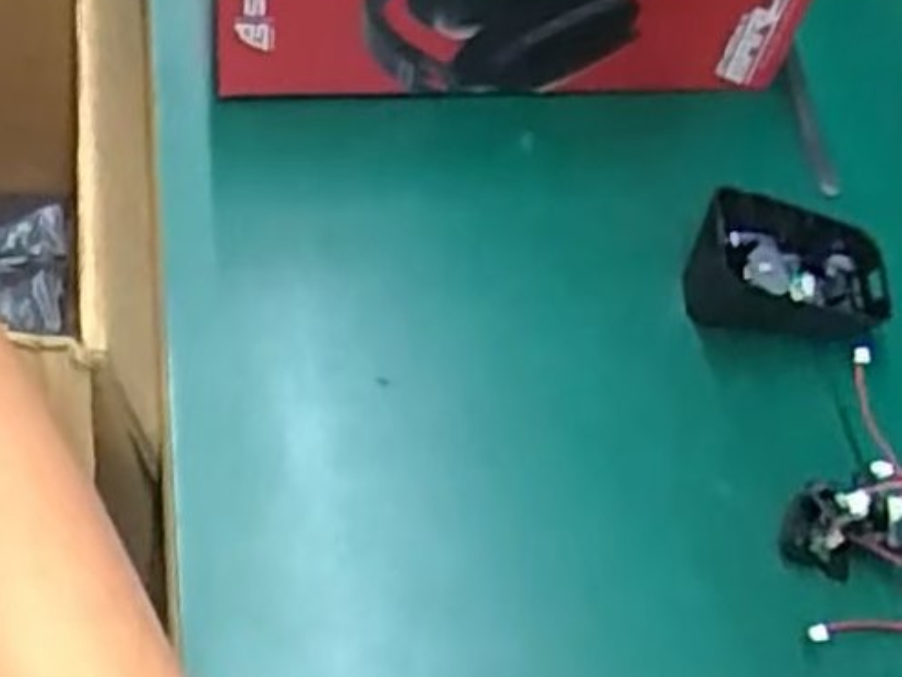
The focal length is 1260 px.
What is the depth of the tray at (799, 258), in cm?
45.7
